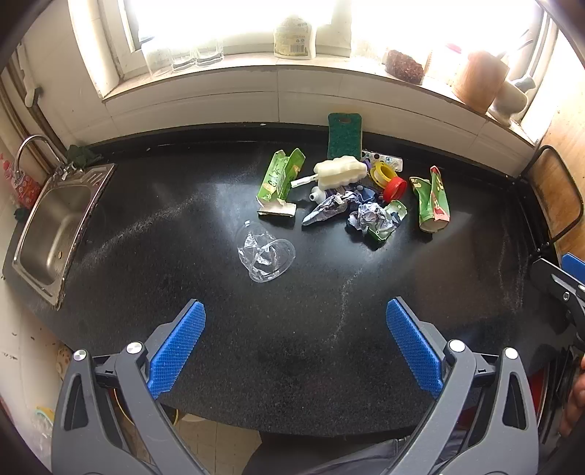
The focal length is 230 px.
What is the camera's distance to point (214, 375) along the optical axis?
0.24m

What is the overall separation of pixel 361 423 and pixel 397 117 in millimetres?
524

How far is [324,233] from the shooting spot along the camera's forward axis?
348 millimetres

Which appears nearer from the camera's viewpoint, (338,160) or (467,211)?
(338,160)

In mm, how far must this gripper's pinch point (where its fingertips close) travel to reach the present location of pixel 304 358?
181

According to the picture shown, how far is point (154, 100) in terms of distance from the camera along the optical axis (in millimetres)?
353

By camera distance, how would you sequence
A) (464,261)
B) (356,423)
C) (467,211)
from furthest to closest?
(467,211) > (464,261) > (356,423)

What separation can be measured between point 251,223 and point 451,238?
0.36 meters

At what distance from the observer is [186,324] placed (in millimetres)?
94

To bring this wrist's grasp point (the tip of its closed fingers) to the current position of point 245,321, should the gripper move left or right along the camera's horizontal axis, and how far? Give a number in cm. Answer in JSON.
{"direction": "left", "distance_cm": 6.5}

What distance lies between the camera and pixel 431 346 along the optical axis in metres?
0.07

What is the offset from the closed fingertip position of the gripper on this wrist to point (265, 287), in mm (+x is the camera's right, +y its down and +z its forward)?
(-40, 35, 176)

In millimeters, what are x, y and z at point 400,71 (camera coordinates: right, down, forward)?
(191, -297, 286)

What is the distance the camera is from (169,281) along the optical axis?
305mm

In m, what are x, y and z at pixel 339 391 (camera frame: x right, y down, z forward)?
(0.060, 0.202, 0.240)

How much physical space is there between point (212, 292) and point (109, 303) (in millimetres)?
206

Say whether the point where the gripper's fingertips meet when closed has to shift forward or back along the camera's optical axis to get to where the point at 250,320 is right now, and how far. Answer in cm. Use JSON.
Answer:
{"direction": "forward", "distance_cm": 15.4}

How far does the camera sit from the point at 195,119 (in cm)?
41.1

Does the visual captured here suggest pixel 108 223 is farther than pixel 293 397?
Yes

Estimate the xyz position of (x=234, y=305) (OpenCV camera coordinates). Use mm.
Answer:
(-82, 95, 293)

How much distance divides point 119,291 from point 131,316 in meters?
0.06

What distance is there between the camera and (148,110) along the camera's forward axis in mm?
376

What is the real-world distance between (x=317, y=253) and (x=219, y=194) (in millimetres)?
202

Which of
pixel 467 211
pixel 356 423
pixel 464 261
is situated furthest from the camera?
pixel 467 211

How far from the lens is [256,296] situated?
300mm

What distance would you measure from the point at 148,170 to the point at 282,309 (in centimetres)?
42.0

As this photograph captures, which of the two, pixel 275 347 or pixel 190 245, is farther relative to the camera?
pixel 190 245
